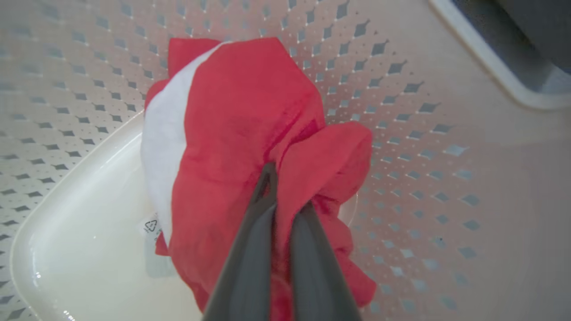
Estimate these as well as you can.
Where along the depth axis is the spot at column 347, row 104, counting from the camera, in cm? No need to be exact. 13
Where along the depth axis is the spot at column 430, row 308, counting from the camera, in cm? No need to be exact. 10
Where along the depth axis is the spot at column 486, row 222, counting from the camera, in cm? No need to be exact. 9
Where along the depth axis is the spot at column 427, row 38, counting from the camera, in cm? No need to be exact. 8
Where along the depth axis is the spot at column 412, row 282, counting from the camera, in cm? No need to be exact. 11
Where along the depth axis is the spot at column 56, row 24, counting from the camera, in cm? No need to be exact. 9
